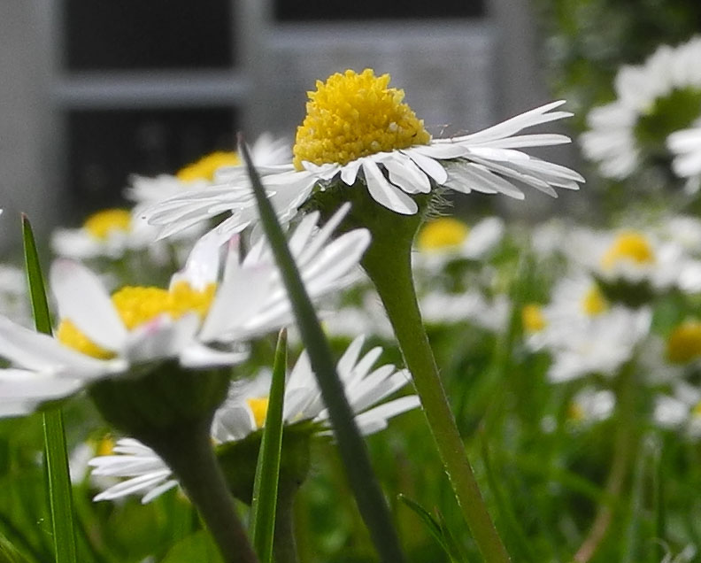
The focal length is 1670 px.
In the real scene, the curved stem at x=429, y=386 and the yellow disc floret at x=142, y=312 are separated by 19 mm, point to point.
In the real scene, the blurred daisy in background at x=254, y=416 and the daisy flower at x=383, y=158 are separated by 18 mm, point to point.
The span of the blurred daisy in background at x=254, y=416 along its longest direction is 19 mm.
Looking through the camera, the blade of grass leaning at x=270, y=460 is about 91 mm away.
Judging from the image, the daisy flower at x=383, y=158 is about 26 mm long.
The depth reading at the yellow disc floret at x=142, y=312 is 83 mm.
